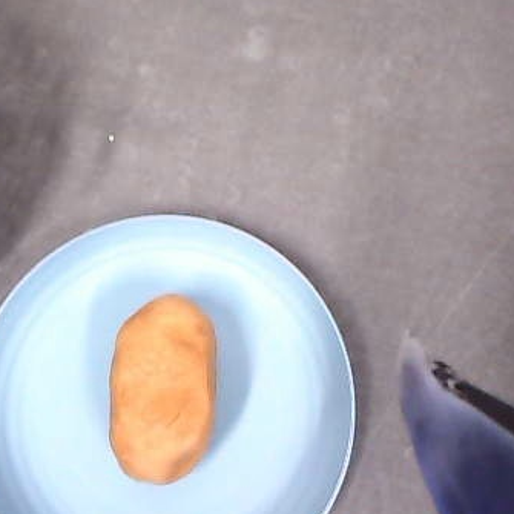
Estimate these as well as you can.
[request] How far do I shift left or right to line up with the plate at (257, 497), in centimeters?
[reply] right: 4.7 cm
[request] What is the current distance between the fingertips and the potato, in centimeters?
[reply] 19.6 cm
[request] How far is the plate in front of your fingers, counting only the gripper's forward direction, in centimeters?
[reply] 16.5 cm
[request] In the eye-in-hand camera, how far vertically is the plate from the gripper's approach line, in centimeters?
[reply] down: 17.8 cm
